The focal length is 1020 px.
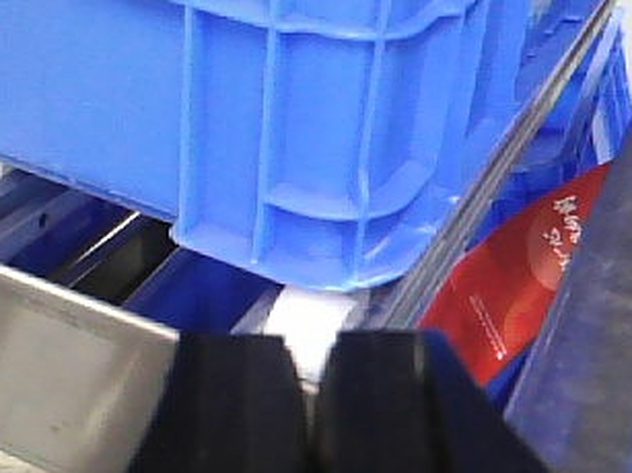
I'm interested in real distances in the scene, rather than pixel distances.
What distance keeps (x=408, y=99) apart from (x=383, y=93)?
0.067ft

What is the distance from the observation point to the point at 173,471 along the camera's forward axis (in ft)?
0.294

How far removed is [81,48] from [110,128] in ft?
0.087

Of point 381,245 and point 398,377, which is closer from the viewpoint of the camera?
point 398,377

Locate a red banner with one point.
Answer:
[556, 258]

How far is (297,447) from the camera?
94 mm

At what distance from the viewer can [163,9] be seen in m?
0.279

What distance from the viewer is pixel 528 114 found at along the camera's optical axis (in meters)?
0.426

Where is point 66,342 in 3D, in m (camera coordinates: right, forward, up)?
(-0.068, 0.283, -0.029)

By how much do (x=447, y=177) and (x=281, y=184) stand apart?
66 mm

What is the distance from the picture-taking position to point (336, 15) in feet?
0.855

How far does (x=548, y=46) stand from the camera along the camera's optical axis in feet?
1.552

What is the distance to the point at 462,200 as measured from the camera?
1.146 feet

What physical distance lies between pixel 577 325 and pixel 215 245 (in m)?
0.106

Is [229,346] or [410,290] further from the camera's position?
[410,290]

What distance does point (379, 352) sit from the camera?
11.1cm

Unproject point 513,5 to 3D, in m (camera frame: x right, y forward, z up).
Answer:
(0.069, 0.353, 0.081)

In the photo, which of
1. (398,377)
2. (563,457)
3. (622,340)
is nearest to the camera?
(398,377)
